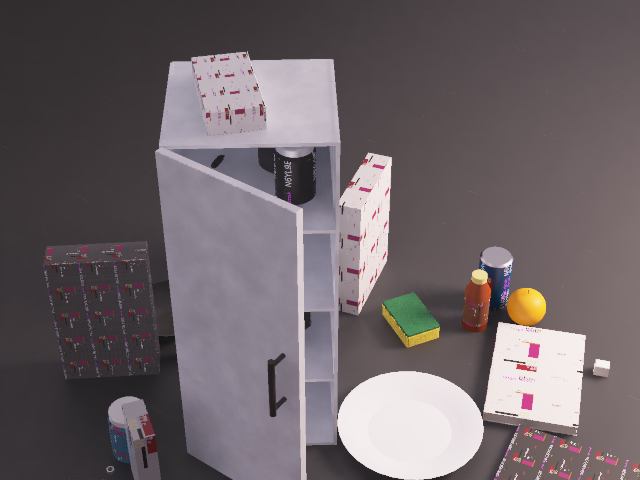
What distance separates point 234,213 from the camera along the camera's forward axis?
1.622 metres

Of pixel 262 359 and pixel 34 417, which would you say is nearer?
pixel 262 359

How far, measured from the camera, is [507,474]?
2.005 meters

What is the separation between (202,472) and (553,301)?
0.824 meters

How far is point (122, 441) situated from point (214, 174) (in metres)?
0.619

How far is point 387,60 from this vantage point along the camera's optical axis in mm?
3168

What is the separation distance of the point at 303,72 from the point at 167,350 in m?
0.706

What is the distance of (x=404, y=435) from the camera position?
6.850 feet

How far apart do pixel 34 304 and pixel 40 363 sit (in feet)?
0.586

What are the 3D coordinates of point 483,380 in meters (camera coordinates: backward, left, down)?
(-2.203, -0.312, 0.268)

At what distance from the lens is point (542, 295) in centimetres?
239.6

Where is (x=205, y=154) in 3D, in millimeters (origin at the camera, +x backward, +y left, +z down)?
(-1937, 192, -143)

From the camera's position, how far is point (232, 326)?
176.8cm

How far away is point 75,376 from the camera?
2202 mm

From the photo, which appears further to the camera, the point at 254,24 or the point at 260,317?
the point at 254,24

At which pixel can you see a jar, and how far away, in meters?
(295, 174), 1.781 meters

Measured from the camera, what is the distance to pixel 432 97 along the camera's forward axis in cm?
301.5

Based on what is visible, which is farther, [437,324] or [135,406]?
[437,324]
